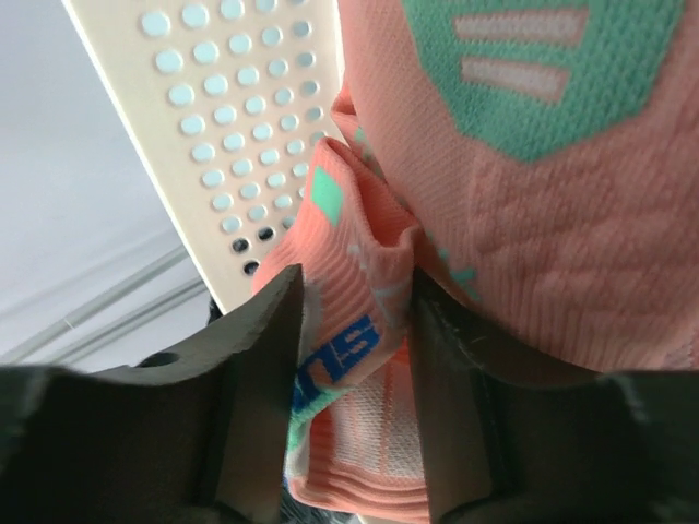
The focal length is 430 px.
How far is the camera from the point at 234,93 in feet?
0.488

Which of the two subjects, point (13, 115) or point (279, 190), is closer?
point (279, 190)

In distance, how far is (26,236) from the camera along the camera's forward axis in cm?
49.0

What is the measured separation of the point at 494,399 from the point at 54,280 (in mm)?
666

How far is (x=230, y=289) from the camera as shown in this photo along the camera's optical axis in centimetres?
20.6

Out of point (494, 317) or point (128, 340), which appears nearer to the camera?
point (494, 317)

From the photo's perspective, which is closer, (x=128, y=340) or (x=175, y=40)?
(x=175, y=40)

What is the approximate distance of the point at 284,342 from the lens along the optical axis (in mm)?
113

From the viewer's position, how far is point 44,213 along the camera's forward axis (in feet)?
1.573

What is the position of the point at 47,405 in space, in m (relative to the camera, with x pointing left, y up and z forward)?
(0.026, -0.013, 0.035)

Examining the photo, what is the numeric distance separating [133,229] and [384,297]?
21.99 inches

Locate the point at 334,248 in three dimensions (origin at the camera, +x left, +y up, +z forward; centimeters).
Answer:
(0.6, 0.3, 13.8)

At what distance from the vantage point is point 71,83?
1.280 ft

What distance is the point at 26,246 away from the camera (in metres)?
0.500

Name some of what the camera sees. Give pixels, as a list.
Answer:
- pink sock [524,251]

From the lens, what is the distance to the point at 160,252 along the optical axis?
65.7cm

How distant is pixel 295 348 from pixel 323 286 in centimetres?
2.2

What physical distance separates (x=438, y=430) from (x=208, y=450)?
0.173 feet
